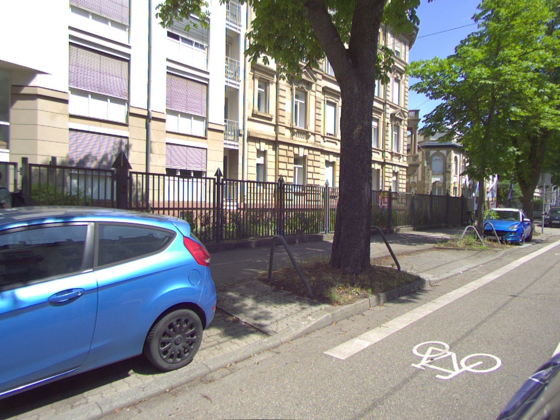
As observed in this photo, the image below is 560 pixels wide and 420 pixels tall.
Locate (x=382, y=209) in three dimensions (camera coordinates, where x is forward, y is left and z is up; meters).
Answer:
(16.85, -4.86, 0.02)

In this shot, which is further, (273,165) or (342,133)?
(273,165)

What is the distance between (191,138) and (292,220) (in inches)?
252

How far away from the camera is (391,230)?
1669cm

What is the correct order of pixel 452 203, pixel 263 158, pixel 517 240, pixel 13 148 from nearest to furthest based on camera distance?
pixel 13 148 → pixel 517 240 → pixel 263 158 → pixel 452 203

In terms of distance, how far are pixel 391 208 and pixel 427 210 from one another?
14.9ft

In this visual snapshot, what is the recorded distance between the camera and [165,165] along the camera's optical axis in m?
14.7

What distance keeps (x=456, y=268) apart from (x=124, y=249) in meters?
8.11

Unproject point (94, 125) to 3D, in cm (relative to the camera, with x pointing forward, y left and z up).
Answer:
(1250, 688, 303)

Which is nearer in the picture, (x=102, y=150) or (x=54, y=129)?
(x=54, y=129)

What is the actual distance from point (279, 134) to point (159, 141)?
7308 millimetres

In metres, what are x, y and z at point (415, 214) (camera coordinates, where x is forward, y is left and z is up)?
(19.05, -7.26, -0.25)

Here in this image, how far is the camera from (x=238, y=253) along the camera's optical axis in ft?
29.9

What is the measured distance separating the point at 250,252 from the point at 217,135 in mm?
8817

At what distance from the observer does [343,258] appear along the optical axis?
21.7ft

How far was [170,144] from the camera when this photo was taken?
14.8 metres

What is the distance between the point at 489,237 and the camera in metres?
14.9

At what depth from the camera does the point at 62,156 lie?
11.7m

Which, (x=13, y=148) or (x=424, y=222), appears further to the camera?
(x=424, y=222)

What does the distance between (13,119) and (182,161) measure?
6.25m

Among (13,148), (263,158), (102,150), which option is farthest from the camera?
(263,158)

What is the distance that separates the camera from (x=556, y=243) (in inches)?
598

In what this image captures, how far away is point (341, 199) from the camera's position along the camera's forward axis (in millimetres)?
6707
